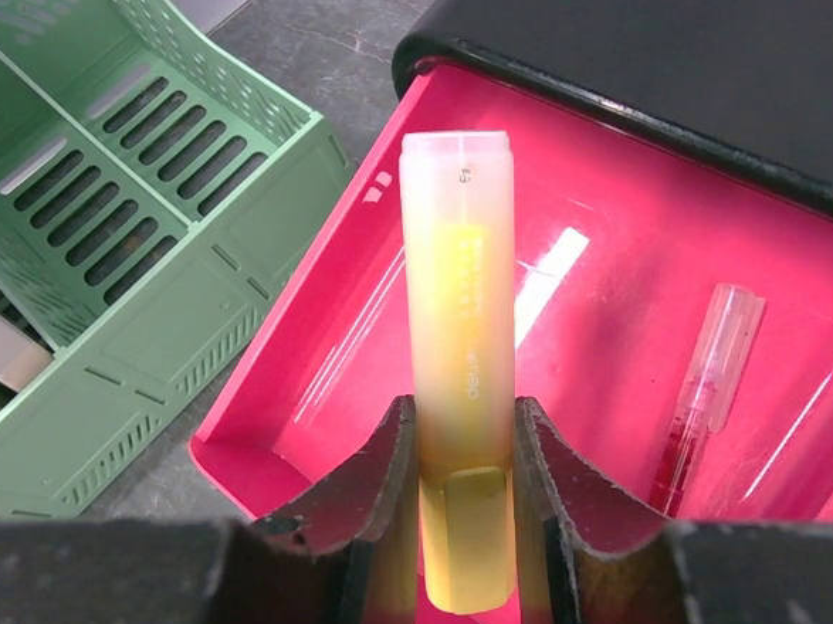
In pixel coordinates, is x of the pink highlighter at (737, 305) minus x of the yellow highlighter at (456, 163) positive or negative? Answer: positive
Starting at the yellow highlighter at (456, 163) and applying the offset to the pink highlighter at (737, 305) twice, on which side of the pink highlighter at (737, 305) do you land, right or left? Answer: right
